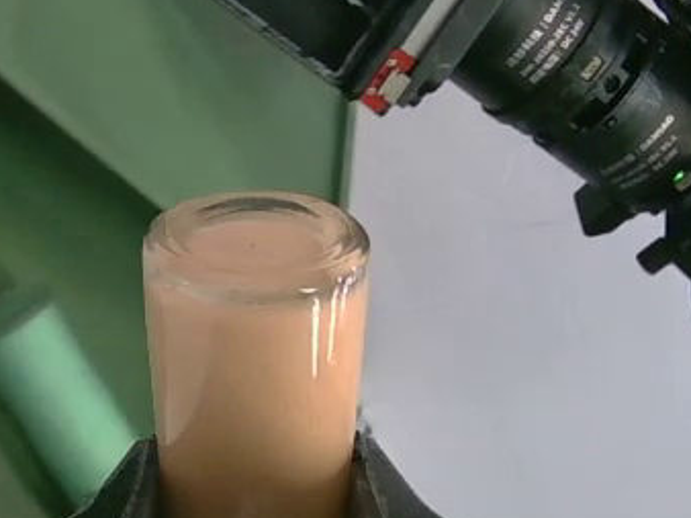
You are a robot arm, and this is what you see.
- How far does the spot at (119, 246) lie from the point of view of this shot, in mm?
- Maybe 315 millimetres.
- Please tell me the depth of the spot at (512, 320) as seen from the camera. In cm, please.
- The depth is 70.9 centimetres.
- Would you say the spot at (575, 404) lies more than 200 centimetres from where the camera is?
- No.
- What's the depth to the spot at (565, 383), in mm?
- Estimated at 727 millimetres.
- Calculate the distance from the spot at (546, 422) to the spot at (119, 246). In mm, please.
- 544 millimetres or so.
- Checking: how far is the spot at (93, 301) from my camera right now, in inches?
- Estimated at 11.8 inches.
